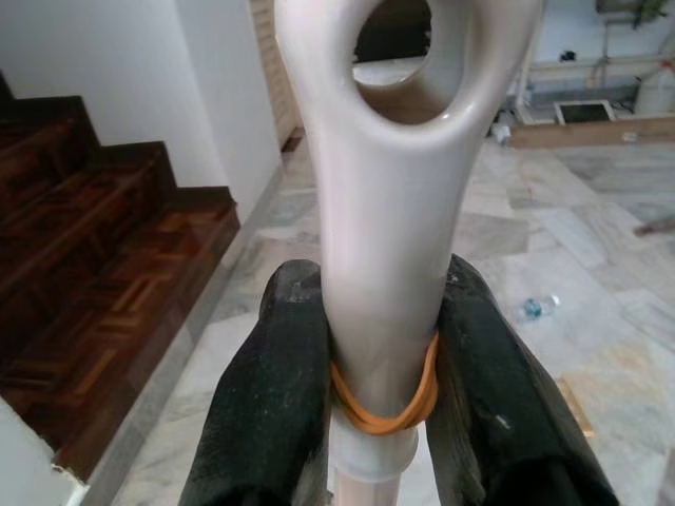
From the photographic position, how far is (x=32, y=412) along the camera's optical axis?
0.82 metres

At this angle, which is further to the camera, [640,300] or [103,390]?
[640,300]

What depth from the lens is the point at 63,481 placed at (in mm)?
757

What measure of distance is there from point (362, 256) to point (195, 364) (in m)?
1.16

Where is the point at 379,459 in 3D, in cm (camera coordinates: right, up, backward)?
(0.8, -4.5, -9.3)

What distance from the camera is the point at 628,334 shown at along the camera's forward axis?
1046mm

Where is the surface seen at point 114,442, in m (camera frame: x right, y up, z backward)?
(-0.455, -0.383, -0.860)

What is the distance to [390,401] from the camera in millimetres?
77

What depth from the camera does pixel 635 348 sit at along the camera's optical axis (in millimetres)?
1013

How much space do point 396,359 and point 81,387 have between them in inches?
38.67

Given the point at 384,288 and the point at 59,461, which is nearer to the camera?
the point at 384,288

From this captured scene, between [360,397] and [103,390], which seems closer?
[360,397]

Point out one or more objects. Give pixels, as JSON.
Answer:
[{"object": "cream plastic broom handle", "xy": [384, 211]}]

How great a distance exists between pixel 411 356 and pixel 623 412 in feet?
3.46

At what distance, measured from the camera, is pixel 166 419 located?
3.259 ft

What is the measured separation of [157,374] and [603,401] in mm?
994

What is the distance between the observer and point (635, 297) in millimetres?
1140

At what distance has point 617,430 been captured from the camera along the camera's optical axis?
0.87m
